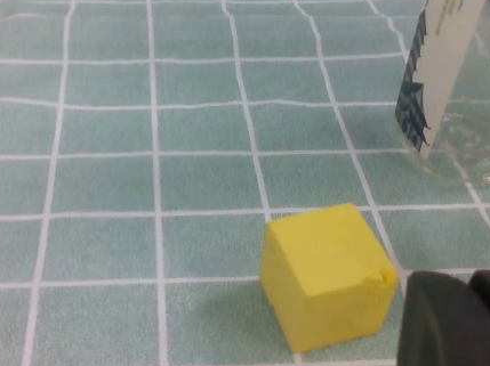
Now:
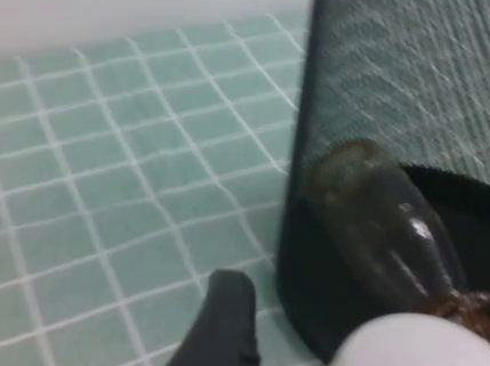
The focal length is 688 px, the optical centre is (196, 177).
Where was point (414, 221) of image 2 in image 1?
out of view
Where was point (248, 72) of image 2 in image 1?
out of view
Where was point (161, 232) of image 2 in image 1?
out of view
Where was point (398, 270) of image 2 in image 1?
out of view
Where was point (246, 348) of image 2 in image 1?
on the gripper
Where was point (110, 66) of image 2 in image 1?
out of view
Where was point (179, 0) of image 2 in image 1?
out of view
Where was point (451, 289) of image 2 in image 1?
out of view
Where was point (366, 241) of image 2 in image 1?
out of view
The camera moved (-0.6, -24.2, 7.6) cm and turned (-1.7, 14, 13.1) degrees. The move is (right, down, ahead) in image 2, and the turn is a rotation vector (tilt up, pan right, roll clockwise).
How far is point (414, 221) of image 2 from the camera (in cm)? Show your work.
Same point in image 1: out of view, so can't triangulate
Depth ≈ 38.7 cm
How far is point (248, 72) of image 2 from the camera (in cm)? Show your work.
Same point in image 1: out of view, so can't triangulate
Depth ≈ 59.0 cm
